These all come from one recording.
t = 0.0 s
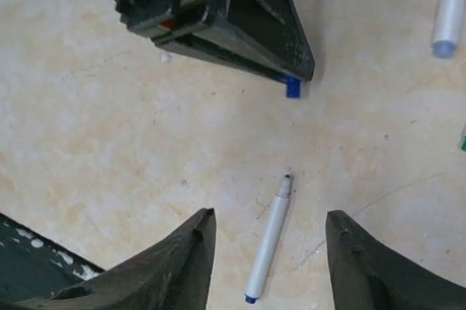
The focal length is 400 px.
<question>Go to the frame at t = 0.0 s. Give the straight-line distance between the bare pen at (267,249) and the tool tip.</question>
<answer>about 10.2 cm</answer>
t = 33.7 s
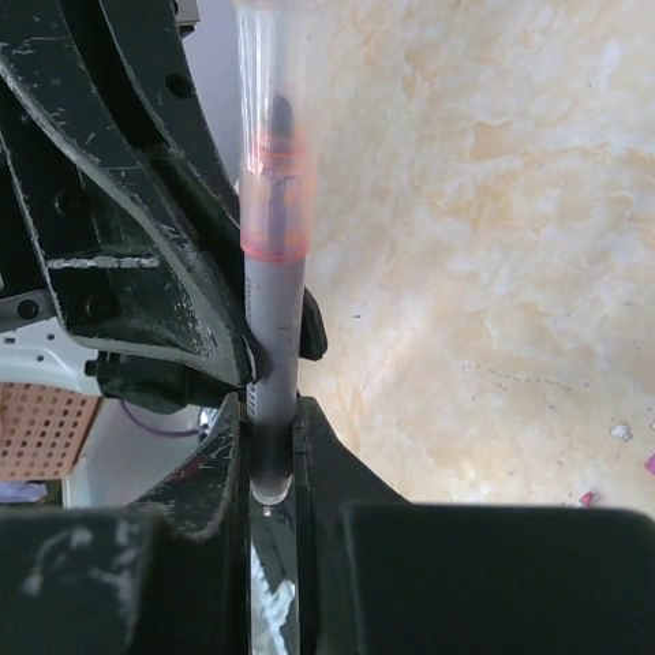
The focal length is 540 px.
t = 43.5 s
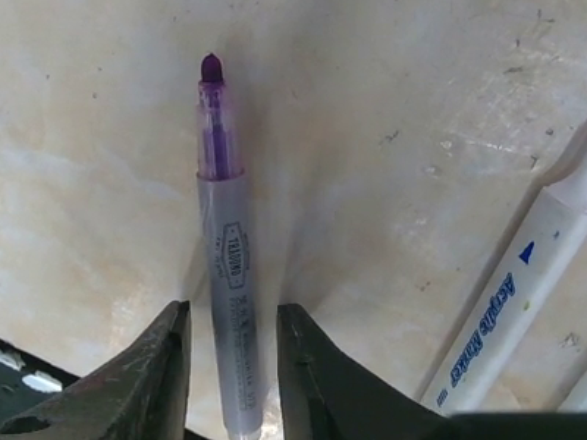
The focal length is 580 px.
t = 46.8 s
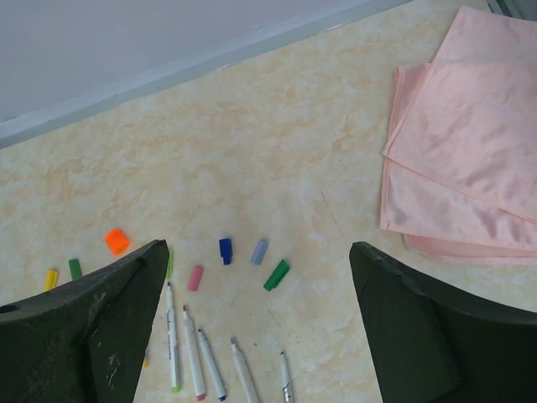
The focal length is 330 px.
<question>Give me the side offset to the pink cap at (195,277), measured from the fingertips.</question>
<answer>left by 9.1 cm</answer>
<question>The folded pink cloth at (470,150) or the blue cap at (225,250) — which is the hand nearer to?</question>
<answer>the blue cap</answer>
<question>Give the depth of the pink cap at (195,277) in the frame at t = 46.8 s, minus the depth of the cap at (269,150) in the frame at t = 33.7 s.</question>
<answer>35.0 cm</answer>
